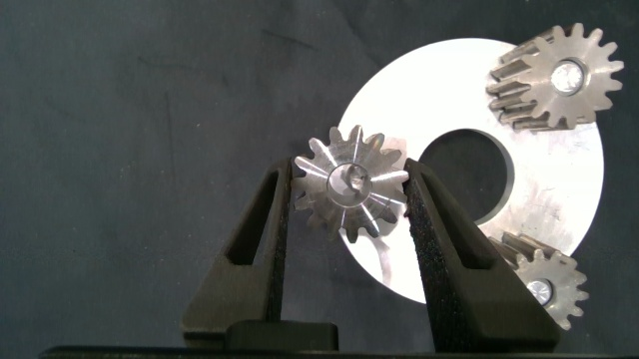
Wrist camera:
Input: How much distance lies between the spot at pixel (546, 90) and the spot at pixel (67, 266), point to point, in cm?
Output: Roughly 25.8 cm.
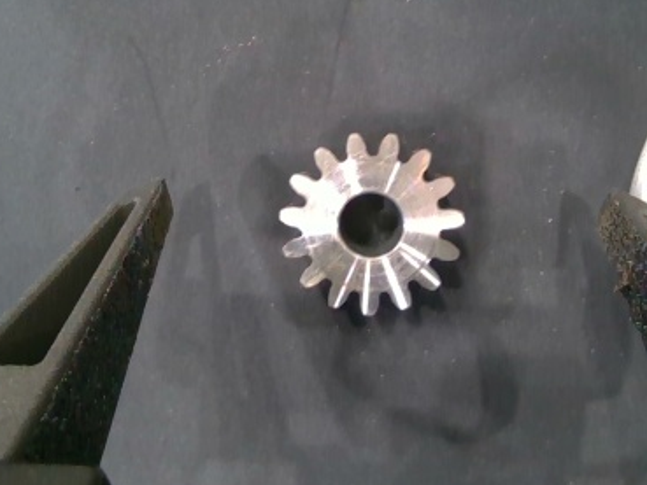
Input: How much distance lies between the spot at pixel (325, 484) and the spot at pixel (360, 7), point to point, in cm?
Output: Roughly 13.4 cm.
